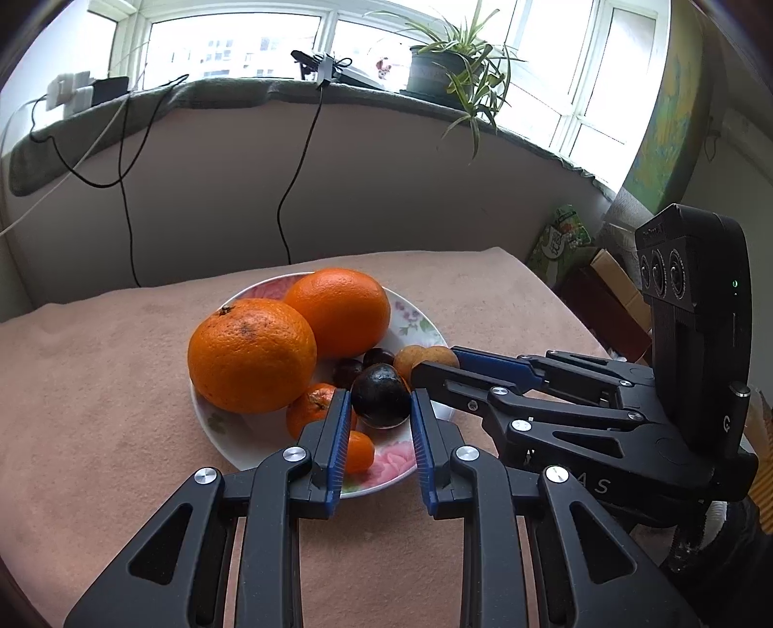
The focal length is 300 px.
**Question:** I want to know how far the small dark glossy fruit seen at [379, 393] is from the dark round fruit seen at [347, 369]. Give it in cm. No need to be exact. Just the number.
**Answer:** 9

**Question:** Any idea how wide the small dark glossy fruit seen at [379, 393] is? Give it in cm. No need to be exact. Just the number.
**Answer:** 2

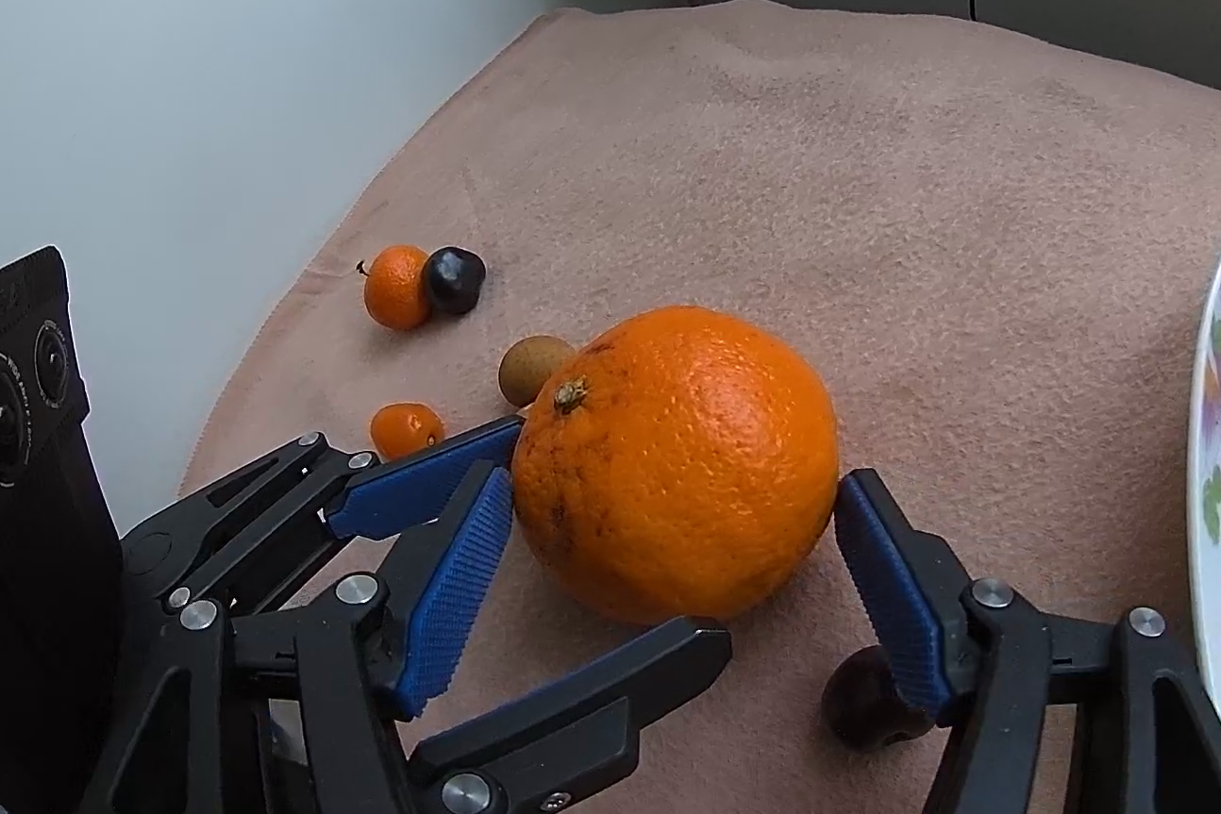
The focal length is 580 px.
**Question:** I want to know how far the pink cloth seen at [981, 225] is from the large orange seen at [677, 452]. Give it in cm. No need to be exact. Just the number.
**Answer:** 12

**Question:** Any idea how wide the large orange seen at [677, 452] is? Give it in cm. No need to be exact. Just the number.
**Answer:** 7

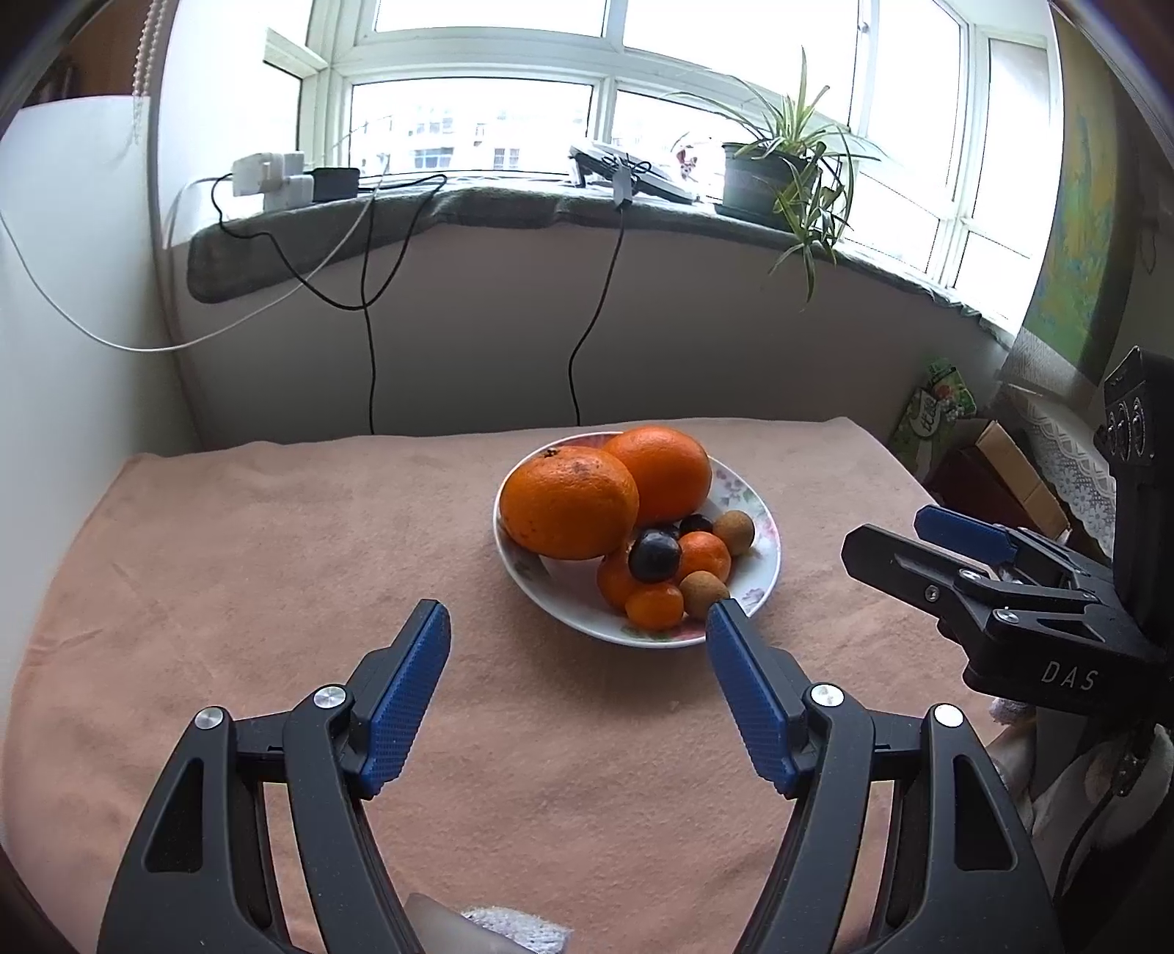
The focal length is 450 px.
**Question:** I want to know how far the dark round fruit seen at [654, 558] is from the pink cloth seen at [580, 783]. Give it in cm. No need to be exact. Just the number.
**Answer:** 11

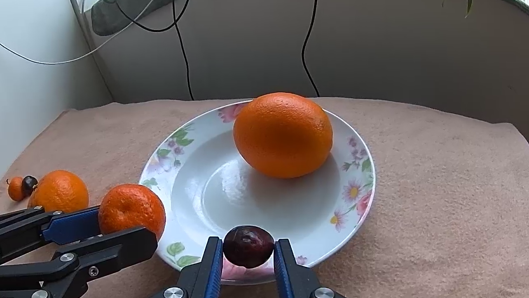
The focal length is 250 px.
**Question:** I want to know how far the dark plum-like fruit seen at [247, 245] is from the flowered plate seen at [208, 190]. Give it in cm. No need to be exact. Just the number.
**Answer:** 10

